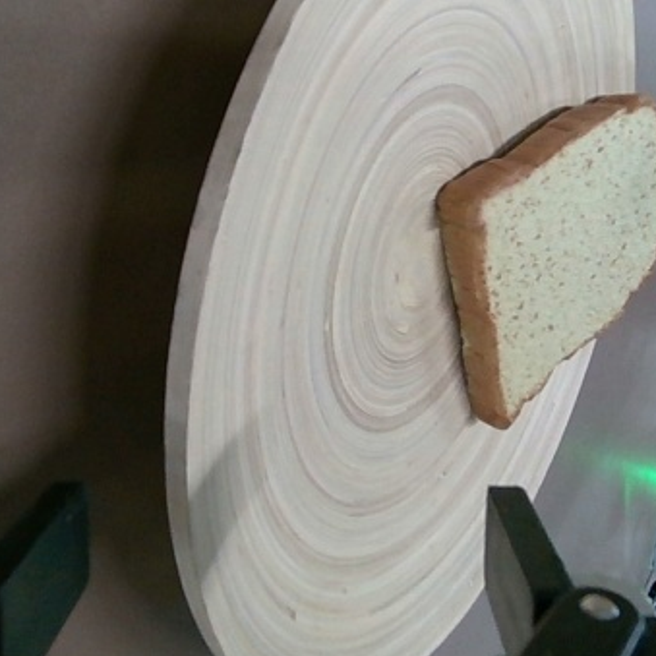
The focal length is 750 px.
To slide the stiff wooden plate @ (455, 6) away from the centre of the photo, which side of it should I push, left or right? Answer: left
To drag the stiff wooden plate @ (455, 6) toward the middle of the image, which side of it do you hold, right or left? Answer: left
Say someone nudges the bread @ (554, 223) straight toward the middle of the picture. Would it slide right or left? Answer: left
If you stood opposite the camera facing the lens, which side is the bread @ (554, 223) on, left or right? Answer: left
